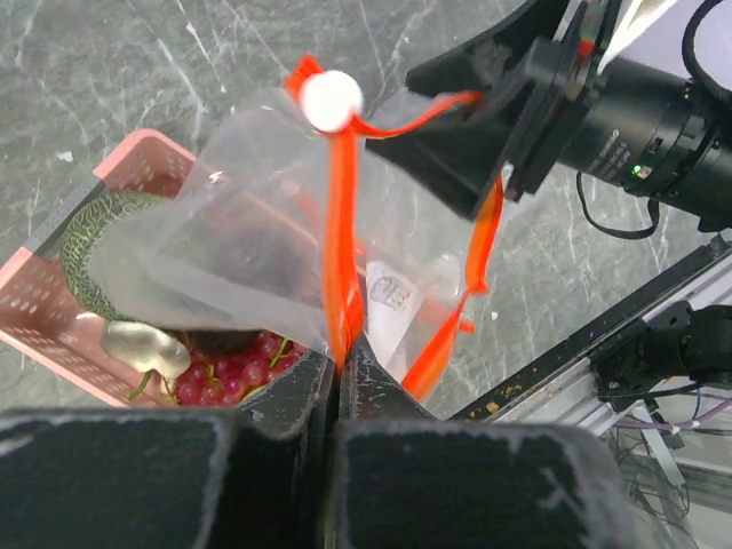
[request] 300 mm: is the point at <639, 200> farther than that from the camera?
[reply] yes
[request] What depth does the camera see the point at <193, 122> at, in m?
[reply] ~0.497 m
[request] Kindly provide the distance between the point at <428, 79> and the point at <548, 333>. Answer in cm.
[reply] ~38.9 cm
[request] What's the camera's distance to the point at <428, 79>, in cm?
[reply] ~29.1 cm
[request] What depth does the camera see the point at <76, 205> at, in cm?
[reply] ~36.6 cm
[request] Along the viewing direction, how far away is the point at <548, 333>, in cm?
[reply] ~56.5 cm
